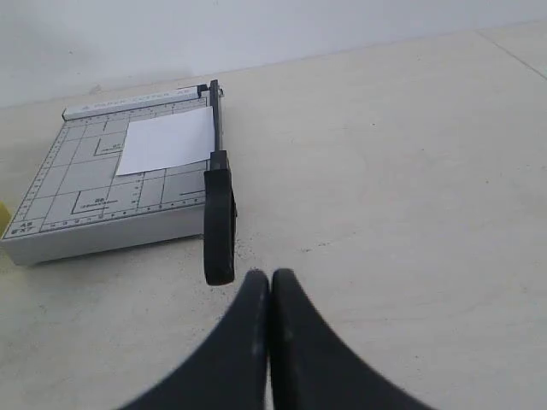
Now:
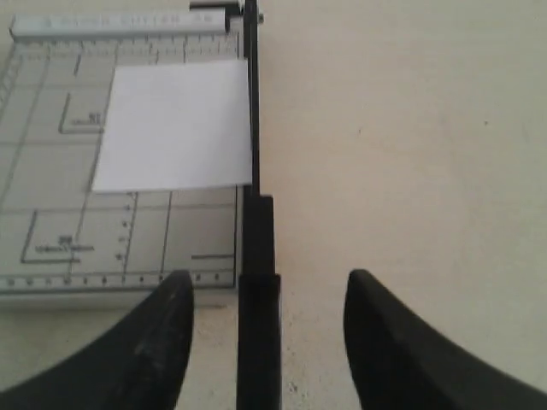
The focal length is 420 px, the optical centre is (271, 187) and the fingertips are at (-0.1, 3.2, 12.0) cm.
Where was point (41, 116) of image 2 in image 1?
[82, 150]
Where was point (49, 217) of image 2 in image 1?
[88, 192]
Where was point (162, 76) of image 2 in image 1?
[159, 121]
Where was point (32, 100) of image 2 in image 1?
[76, 145]
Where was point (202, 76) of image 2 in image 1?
[183, 117]
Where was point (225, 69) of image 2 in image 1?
[198, 112]
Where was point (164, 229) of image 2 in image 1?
[162, 186]
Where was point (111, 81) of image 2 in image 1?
[126, 129]
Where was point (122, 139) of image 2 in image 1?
[134, 152]
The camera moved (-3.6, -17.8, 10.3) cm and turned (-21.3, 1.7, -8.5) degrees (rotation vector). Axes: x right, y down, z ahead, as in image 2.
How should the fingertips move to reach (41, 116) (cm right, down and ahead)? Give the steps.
In image 1: (82, 150)
Lens distortion: small
Corrected for the turn = (82, 150) rotated by (21.3, -1.7, 8.5) degrees = (63, -57)
Parallax in y = -57 - 116 = -173 px
Pixels from centre = -57 - 187 = -244 px
Depth = (focal length * move down - pixels from centre * move ahead) / parallax = (420 * (-17.8) - (-244) * 10.3) / (-173) = (-7476 - (-2513.2)) / (-173) = -4962.8 / (-173) = 28.7 cm
Right of the camera: about -15.5 cm
Down from the camera: about -4.8 cm
Offset = (right, down, depth) - fingertips = (-15.5, -4.8, 28.7) - (-0.1, 3.2, 12.0) = (-15.4, -8.0, 16.7) cm
Between the fingers? no
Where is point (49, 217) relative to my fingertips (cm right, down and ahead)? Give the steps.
In image 1: (88, 192)
Lens distortion: small
Corrected for the turn = (88, 192) rotated by (21.3, -1.7, 8.5) degrees = (71, -4)
Parallax in y = -4 - 217 = -221 px
Pixels from centre = -4 - 187 = -191 px
Depth = (focal length * move down - pixels from centre * move ahead) / parallax = (420 * (-17.8) - (-191) * 10.3) / (-221) = (-7476 - (-1967.3)) / (-221) = -5508.7 / (-221) = 24.9 cm
Right of the camera: about -13.0 cm
Down from the camera: about 1.7 cm
Offset = (right, down, depth) - fingertips = (-13.0, 1.7, 24.9) - (-0.1, 3.2, 12.0) = (-12.9, -1.5, 12.9) cm
Between the fingers? no
